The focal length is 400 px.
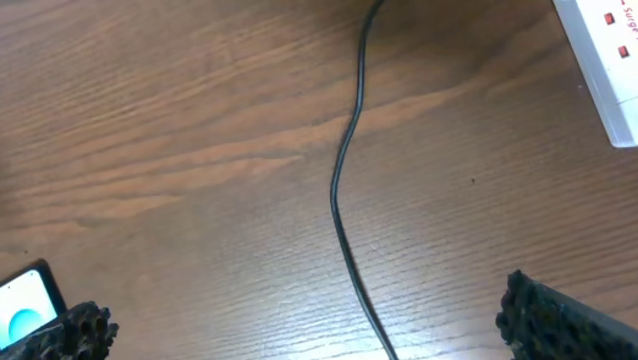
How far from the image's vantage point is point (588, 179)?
0.279 metres

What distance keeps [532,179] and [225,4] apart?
0.872 ft

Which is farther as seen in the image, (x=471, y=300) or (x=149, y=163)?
(x=149, y=163)

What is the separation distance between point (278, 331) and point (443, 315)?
4.85 inches

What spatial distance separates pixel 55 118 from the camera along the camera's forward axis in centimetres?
33.6

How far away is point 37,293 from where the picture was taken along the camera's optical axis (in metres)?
0.327

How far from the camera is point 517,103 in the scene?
286 mm

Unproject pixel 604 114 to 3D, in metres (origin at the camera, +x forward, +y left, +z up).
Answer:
(0.272, -0.186, 0.043)

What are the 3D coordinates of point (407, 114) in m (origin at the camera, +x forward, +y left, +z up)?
(0.296, -0.064, 0.048)

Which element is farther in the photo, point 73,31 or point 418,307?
point 73,31

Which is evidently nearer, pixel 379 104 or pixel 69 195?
pixel 379 104

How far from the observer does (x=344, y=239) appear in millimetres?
300

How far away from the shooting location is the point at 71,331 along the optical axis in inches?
3.00

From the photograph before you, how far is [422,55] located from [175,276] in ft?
0.848

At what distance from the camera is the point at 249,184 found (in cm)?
31.1

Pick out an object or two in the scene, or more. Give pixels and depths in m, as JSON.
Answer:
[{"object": "phone", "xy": [20, 306], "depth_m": 0.330}, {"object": "charger", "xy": [336, 172], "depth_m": 0.301}, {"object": "socket", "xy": [622, 45], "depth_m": 0.254}]

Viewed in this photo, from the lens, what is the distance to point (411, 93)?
0.296 meters

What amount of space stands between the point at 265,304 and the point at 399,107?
0.181m
